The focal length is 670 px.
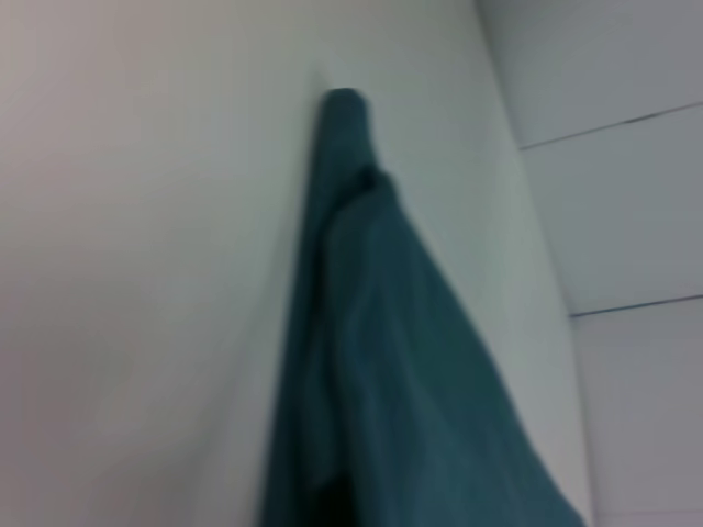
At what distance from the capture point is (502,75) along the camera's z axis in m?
0.920

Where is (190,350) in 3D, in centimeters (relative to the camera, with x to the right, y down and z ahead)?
(-4.1, 2.2, 18.0)

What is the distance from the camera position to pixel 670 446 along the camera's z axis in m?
0.987

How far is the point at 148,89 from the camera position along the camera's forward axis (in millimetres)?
187

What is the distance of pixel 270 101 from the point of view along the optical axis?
257mm

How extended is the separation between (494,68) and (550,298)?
34.0cm

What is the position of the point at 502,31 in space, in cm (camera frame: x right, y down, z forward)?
(20.7, -31.0, 88.2)

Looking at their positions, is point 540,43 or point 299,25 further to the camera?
point 540,43

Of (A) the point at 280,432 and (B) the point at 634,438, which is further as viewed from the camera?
(B) the point at 634,438

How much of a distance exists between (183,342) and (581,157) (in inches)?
36.23

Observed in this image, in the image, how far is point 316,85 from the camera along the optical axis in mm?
305

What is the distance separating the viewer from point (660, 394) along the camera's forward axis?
1.053 m

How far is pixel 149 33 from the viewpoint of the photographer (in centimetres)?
19.3

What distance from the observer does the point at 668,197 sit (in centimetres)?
102.1

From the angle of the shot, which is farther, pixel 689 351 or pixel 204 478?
pixel 689 351

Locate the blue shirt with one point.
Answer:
(385,363)

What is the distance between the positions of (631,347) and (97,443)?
3.706ft

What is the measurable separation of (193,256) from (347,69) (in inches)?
7.68
